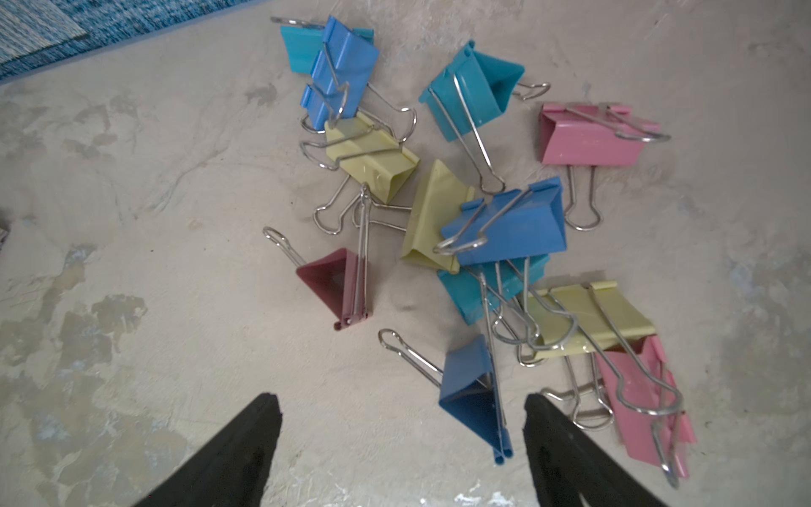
| the blue clip seen at (469, 386) lateral offset | Right: 0.028 m |
| the blue clip seen at (469, 386) depth estimate | 0.118 m |
